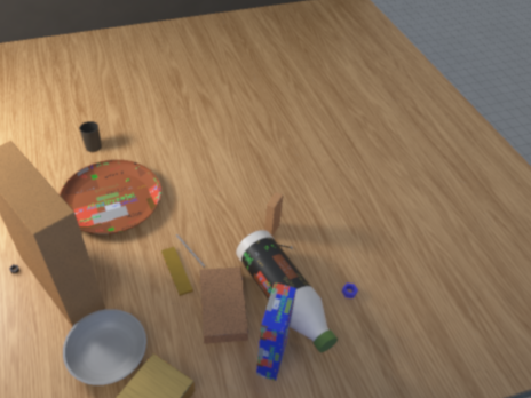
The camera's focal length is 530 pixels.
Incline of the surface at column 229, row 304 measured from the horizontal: 0°
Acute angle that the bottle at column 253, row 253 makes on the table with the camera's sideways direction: 58°
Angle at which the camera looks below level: 47°
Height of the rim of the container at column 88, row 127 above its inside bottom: 45 mm
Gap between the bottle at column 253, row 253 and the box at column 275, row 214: 21 mm
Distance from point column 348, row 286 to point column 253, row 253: 149 mm
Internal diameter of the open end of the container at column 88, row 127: 31 mm
